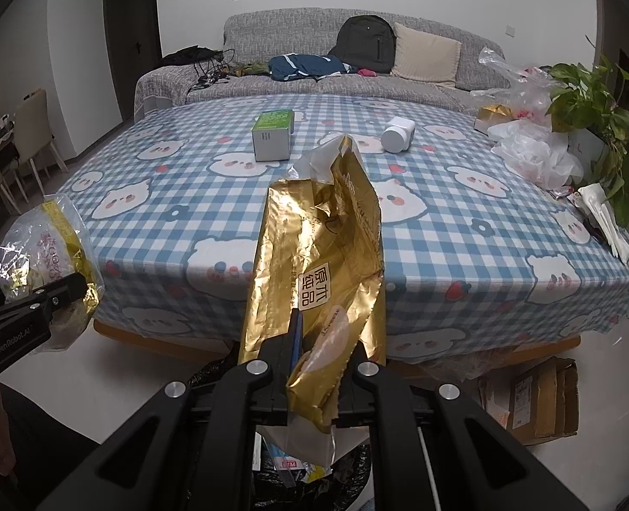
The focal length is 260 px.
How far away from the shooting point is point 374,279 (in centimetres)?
8.8

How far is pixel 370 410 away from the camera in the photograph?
2.50 inches

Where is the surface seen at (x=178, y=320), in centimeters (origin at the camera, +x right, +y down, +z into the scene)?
(-17.0, 8.1, 29.0)

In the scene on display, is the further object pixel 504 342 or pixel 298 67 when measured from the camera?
pixel 298 67

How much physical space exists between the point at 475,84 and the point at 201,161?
1.781 meters

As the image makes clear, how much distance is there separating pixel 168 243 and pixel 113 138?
10.035 ft

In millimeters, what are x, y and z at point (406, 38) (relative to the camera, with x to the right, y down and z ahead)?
(547, -1284, 1082)

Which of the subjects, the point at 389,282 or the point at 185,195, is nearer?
the point at 389,282

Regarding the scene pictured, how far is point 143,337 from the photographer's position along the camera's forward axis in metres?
0.461

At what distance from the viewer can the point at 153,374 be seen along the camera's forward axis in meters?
0.557

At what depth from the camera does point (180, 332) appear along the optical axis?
32.0cm

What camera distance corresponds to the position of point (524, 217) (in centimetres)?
26.7

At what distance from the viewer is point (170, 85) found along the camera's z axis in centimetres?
91.0

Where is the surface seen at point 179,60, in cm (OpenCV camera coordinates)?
(-71.8, -103.0, 96.2)

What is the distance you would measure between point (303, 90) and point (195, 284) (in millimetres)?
1036

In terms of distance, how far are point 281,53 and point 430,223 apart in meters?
1.582

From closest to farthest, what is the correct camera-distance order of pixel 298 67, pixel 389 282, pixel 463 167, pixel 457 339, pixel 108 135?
pixel 389 282
pixel 457 339
pixel 463 167
pixel 298 67
pixel 108 135

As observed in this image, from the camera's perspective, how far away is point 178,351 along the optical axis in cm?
45.3

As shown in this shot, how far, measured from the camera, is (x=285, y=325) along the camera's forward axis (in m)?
0.135

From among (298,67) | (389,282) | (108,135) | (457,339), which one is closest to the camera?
(389,282)

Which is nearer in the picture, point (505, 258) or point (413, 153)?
point (505, 258)

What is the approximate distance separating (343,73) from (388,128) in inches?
42.95

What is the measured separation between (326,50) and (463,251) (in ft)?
5.186
